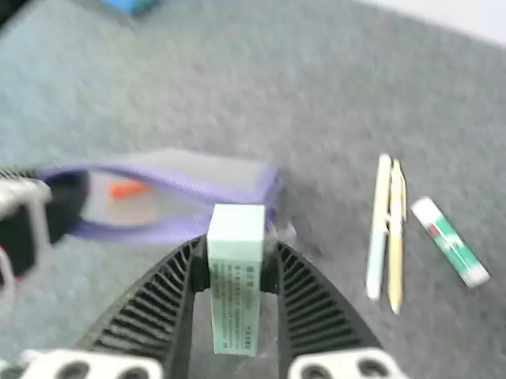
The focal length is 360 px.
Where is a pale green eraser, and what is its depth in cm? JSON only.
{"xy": [235, 276], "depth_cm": 12.4}
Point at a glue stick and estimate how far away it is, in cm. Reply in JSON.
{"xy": [451, 241], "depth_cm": 31.5}
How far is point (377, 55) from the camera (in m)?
0.43
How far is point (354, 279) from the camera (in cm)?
32.8
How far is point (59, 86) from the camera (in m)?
0.49
